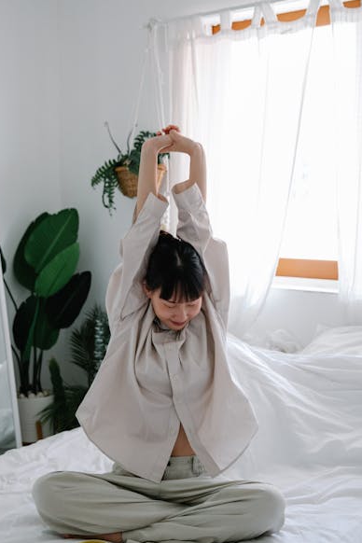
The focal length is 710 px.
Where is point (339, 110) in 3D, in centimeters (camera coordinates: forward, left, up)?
(288, -63, 64)

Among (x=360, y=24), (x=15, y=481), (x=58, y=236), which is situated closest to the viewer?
(x=15, y=481)

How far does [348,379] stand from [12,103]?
220 cm

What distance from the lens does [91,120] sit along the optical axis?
12.2ft

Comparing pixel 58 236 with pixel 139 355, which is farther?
pixel 58 236

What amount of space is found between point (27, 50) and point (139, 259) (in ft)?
7.30

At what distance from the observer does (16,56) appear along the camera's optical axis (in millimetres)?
3571

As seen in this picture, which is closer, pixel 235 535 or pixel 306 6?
pixel 235 535

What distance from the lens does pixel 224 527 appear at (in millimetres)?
1655

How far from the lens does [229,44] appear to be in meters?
3.13

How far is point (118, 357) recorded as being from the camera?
1.84 metres

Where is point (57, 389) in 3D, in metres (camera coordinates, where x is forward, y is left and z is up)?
(3.56, 0.62, -0.59)

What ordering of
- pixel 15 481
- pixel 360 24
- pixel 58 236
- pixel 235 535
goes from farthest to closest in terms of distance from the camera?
pixel 58 236 > pixel 360 24 > pixel 15 481 > pixel 235 535

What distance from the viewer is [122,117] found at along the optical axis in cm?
359

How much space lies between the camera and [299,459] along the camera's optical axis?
2.20 m

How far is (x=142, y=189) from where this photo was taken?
72.6 inches

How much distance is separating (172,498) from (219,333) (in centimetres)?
44

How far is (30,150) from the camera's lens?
12.1 feet

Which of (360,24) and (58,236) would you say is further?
(58,236)

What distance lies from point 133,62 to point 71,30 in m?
0.48

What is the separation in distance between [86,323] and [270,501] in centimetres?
214

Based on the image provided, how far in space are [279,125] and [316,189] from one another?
1.18 ft

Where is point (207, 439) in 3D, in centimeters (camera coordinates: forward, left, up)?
(179, -7, -42)
